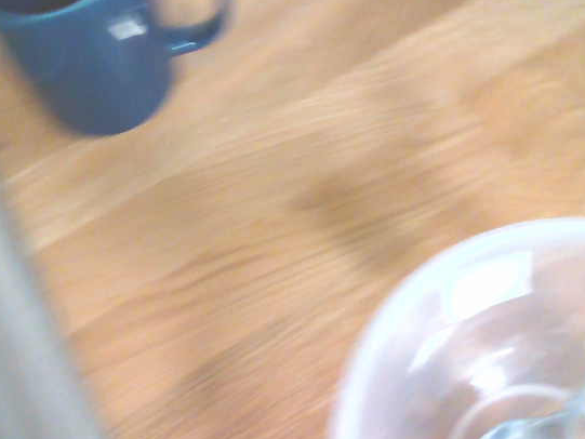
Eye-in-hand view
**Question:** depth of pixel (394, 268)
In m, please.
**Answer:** 0.313 metres

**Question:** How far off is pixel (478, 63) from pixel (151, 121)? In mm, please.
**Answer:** 180 millimetres

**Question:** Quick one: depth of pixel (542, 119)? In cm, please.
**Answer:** 33.9 centimetres

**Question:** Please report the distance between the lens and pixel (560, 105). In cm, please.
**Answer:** 34.1 centimetres

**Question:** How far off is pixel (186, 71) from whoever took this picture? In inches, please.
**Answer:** 14.6 inches

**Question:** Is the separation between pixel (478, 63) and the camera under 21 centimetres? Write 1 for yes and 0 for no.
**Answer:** 0

